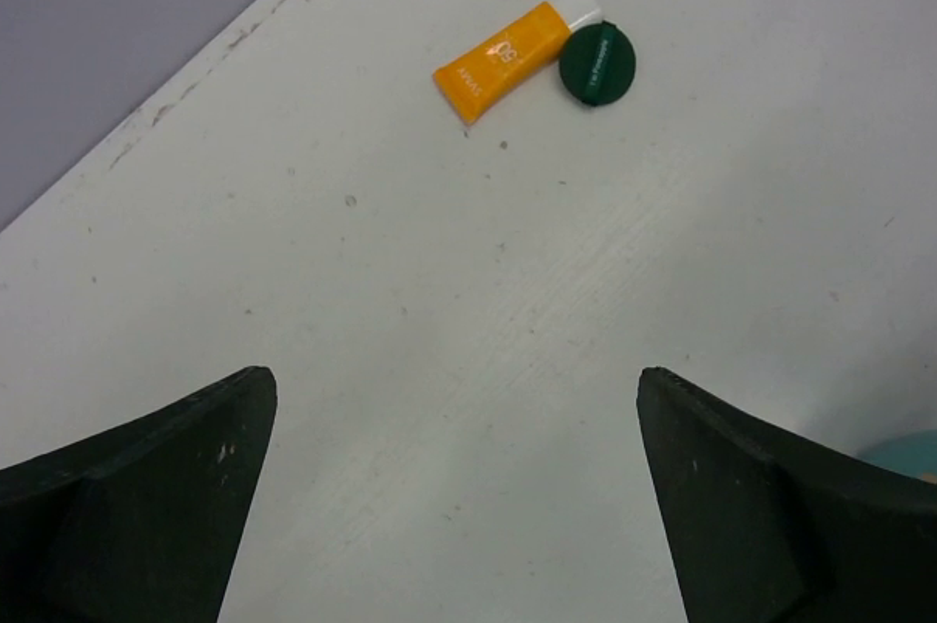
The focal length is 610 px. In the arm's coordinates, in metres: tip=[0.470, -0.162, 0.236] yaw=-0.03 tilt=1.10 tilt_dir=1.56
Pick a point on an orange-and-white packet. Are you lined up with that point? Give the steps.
Orange-and-white packet: pixel (492, 68)
Spot straight below the gripper: (488, 417)
Gap right in the picture: about 0.006 m
Gap up in the picture: about 0.225 m
Picture right, in the arm's axes = (cos(yaw), sin(yaw)) = (cos(-0.03), sin(-0.03)) = (1.000, -0.030)
Picture up, in the arm's axes = (-sin(yaw), cos(yaw)) = (0.030, 1.000)
Move = gap right * picture right + gap up * picture up = 0.006 * (1.000, -0.030) + 0.225 * (0.030, 1.000) = (0.013, 0.225) m
Goal = tip + move = (0.470, -0.162) + (0.013, 0.225) = (0.483, 0.063) m
Distance to move = sqrt(0.013^2 + 0.225^2) = 0.225 m
Lined up (within 0.02 m)? 0.225 >= 0.02, so no
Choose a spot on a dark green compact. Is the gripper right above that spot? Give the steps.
Dark green compact: pixel (599, 56)
Spot straight below the gripper: (488, 417)
Gap right in the picture: about 0.076 m
Gap up in the picture: about 0.229 m
Picture right, in the arm's axes = (cos(yaw), sin(yaw)) = (cos(-0.03), sin(-0.03)) = (1.000, -0.030)
Picture up, in the arm's axes = (-sin(yaw), cos(yaw)) = (0.030, 1.000)
Move = gap right * picture right + gap up * picture up = 0.076 * (1.000, -0.030) + 0.229 * (0.030, 1.000) = (0.083, 0.227) m
Goal = tip + move = (0.470, -0.162) + (0.083, 0.227) = (0.553, 0.065) m
Distance to move = sqrt(0.083^2 + 0.227^2) = 0.242 m
Lined up (within 0.02 m)? 0.242 >= 0.02, so no
